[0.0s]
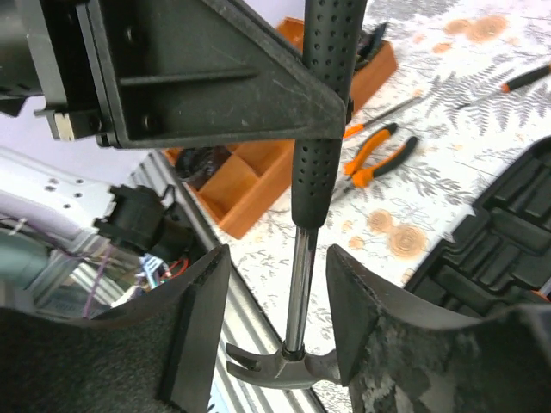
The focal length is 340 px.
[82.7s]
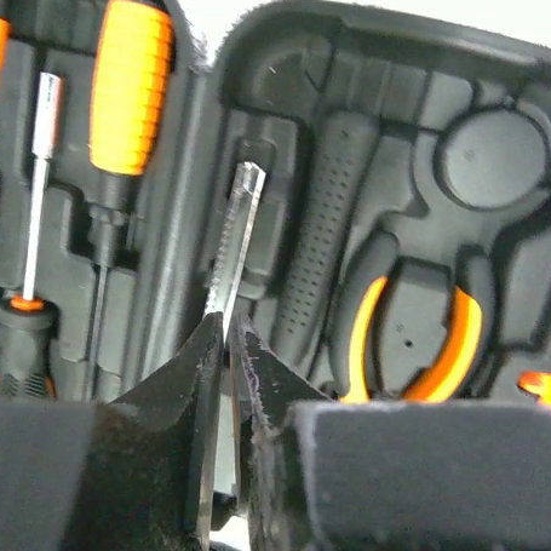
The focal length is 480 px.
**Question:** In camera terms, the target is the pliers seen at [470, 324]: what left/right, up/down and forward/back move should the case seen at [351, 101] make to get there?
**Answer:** 4.2 cm to the right, 8.7 cm down and 1.0 cm back.

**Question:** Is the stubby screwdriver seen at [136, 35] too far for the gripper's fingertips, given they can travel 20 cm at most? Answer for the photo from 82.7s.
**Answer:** No.

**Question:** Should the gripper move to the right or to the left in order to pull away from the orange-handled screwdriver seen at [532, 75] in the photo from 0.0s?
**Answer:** Left.

